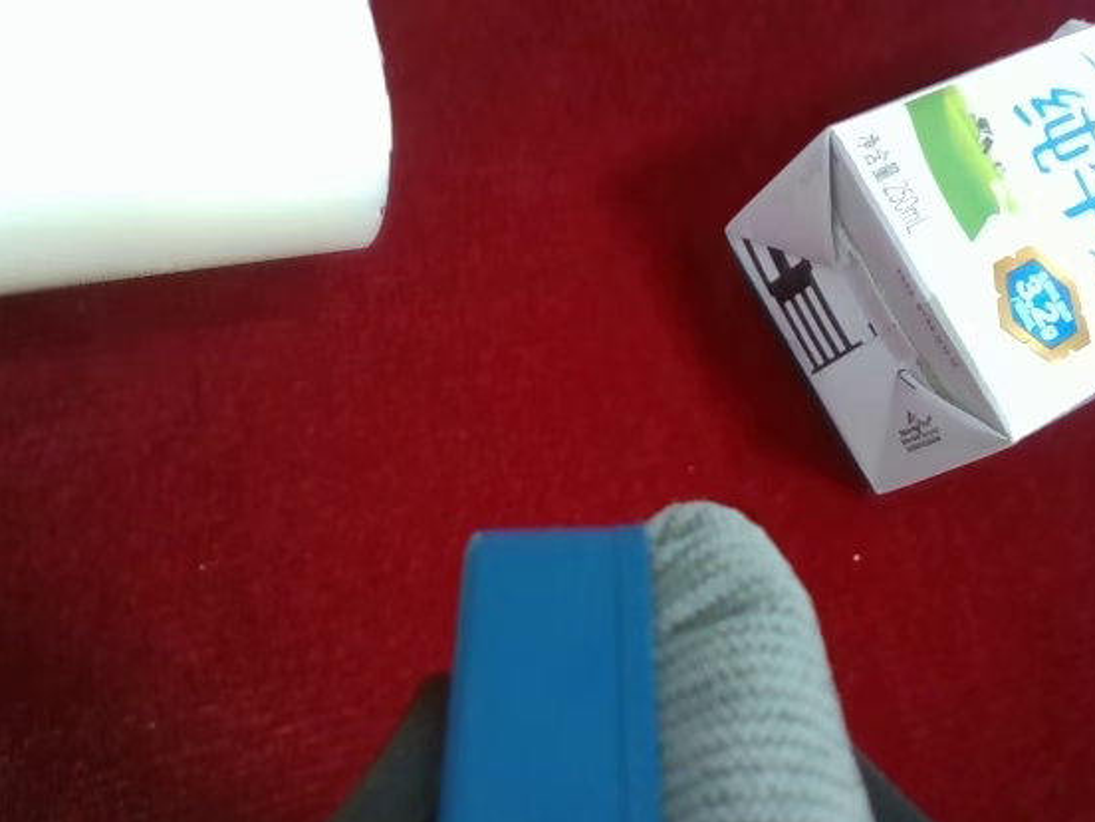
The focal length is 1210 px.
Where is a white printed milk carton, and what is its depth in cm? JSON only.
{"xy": [984, 241], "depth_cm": 21.5}
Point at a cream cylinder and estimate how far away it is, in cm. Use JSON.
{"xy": [151, 132], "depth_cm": 16.7}
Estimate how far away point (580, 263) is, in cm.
23.3
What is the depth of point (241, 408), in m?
0.200
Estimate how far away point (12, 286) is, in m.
0.179
